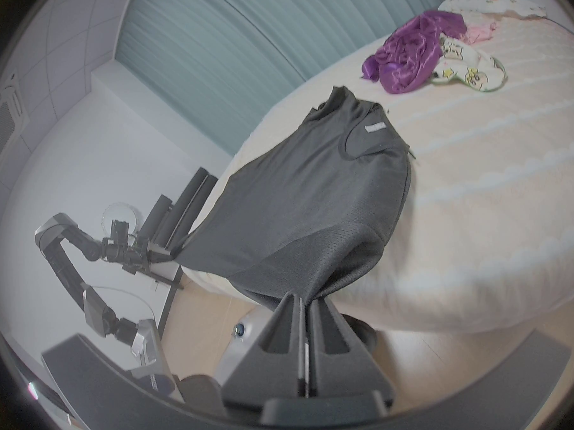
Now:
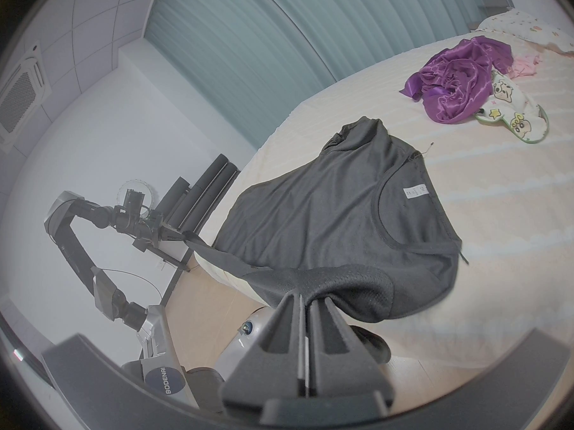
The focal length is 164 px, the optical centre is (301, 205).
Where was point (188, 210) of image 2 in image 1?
[174, 227]
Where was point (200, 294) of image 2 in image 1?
[195, 309]
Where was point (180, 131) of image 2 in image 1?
[157, 148]
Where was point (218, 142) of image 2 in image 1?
[196, 155]
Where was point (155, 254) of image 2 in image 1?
[147, 276]
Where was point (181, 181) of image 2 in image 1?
[163, 198]
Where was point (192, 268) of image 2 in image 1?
[186, 285]
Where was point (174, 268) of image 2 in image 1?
[168, 288]
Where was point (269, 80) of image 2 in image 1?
[240, 88]
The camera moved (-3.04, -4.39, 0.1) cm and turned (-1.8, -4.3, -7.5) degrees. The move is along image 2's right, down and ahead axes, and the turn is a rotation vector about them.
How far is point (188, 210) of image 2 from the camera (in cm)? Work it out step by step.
Match in image 1: (174, 227)
Lens distortion: too large to triangulate
Depth by eye ~ 177.7 cm
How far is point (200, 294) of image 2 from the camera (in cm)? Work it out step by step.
Match in image 1: (195, 309)
Lens distortion: too large to triangulate
Depth by eye ~ 122.8 cm
